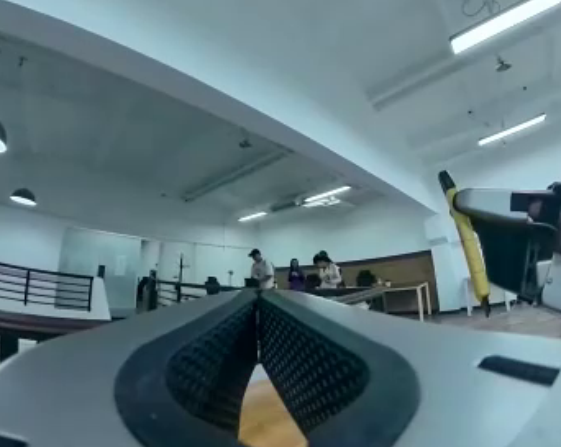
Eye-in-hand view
Q: Point to the yellow knife. If it isn't there, say "N/A".
A: column 468, row 241
